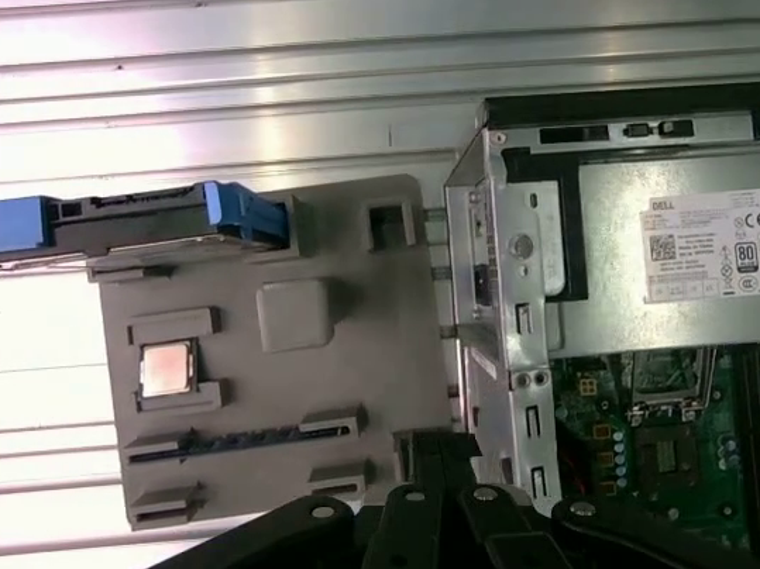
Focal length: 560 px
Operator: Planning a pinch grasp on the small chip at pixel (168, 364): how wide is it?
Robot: 0.034 m
